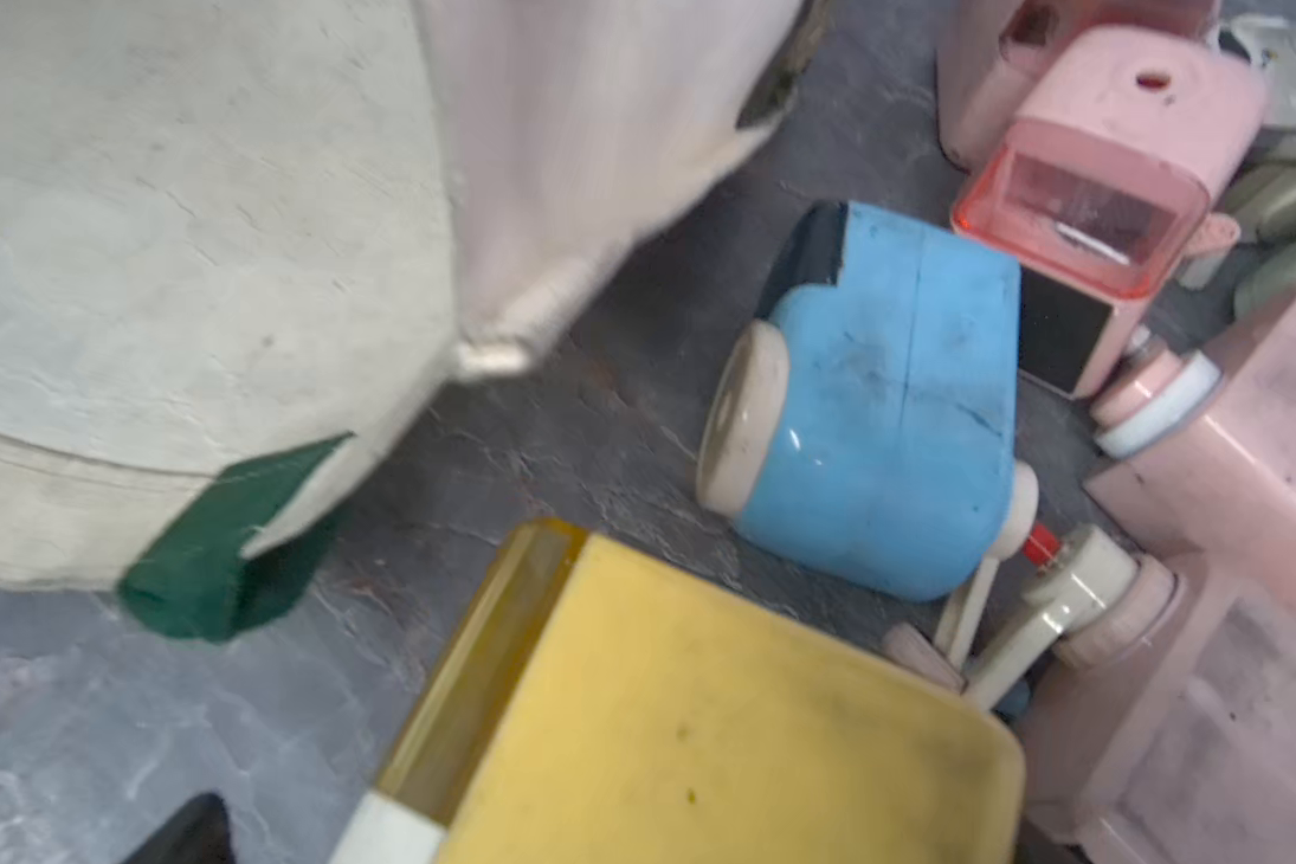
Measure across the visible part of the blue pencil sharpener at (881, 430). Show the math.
Real span: about 8.7 cm
Edges: (832, 573), (950, 232)
Span in the image = sqrt((950 - 832)^2 + (573 - 232)^2) = 361 px
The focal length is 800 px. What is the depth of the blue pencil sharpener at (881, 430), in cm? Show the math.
Depth = focal length * real span / span in the image = 800 * 8.7 / 361 = 19.3 cm
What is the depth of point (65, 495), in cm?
18.7
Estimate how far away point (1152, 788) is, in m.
0.156
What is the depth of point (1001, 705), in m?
0.208
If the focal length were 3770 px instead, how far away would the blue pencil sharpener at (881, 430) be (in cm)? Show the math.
Depth = focal length * real span / span in the image = 3770 * 8.7 / 361 = 90.9 cm
